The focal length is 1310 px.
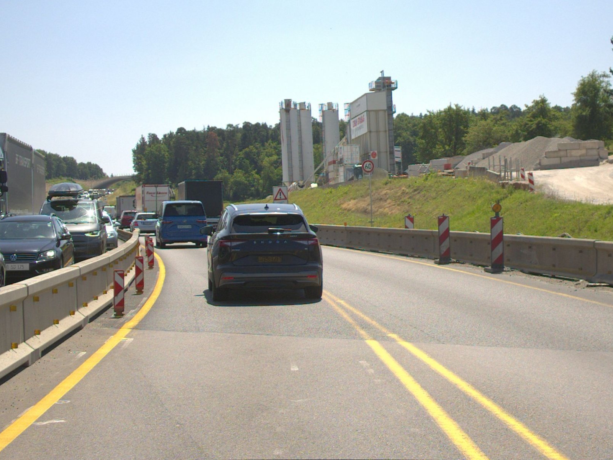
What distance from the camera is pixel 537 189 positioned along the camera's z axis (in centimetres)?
7039

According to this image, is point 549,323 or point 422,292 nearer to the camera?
point 549,323

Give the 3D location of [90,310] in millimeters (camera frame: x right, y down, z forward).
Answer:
(-2902, 1072, 17667)

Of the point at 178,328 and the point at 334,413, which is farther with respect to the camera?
the point at 178,328

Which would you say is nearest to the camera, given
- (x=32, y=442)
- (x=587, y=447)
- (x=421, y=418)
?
(x=587, y=447)

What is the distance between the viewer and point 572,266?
25891mm

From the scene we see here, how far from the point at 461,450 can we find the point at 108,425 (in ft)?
8.89

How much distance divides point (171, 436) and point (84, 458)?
792 mm

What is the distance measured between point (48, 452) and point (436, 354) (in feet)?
19.9

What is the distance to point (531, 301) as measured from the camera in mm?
20585

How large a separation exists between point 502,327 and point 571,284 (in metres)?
8.00

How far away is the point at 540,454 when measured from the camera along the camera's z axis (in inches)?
318

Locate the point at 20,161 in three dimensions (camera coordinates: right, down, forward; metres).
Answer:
(-9.24, -2.19, 42.45)

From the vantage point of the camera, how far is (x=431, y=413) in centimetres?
973

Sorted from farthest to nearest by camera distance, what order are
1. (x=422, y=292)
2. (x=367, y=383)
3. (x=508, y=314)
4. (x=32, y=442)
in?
(x=422, y=292), (x=508, y=314), (x=367, y=383), (x=32, y=442)

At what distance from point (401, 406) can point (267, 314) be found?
29.8 feet

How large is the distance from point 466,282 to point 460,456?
1751 centimetres

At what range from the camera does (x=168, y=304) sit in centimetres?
2109

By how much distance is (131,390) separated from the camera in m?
11.2

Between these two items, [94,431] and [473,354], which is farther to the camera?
[473,354]

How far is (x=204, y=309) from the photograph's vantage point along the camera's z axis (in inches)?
791

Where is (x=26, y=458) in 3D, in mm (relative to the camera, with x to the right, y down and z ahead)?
(-1779, 1444, 8375)

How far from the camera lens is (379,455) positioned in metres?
8.19
